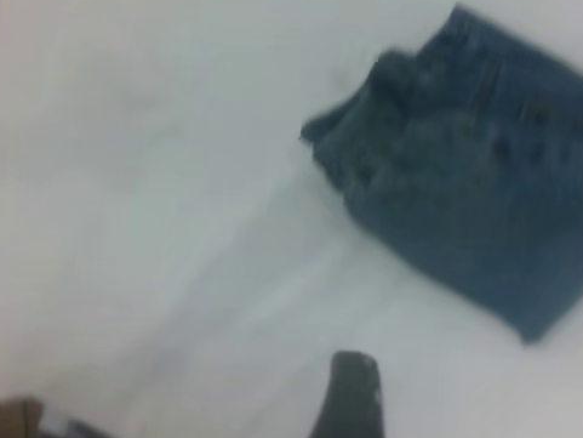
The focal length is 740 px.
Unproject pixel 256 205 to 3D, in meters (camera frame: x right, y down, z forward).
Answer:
(-0.034, -0.013, 0.704)

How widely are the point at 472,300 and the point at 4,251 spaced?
52.1 centimetres

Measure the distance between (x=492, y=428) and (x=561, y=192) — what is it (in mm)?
185

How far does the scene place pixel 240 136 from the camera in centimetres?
74.0

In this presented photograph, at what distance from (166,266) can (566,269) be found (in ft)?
1.212

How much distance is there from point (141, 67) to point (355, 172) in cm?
34.6

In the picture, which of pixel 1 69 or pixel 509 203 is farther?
pixel 1 69

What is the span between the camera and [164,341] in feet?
2.273

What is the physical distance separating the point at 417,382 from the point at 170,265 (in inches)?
10.65

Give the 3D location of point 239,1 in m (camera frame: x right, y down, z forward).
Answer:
(-0.057, -0.238, 0.806)

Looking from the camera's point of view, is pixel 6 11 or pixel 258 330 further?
pixel 6 11

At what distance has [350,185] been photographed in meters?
0.602

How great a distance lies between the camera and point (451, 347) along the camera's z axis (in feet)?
1.907

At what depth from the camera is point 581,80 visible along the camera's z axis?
0.594 metres

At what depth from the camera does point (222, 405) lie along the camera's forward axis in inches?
25.42

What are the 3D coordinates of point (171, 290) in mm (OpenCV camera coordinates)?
(-115, 69, 710)

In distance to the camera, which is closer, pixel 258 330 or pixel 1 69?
pixel 258 330

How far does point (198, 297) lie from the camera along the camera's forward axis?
0.694 meters

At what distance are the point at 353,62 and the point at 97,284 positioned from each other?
33.8 cm

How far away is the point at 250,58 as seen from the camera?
770mm

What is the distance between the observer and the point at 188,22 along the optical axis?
826 mm
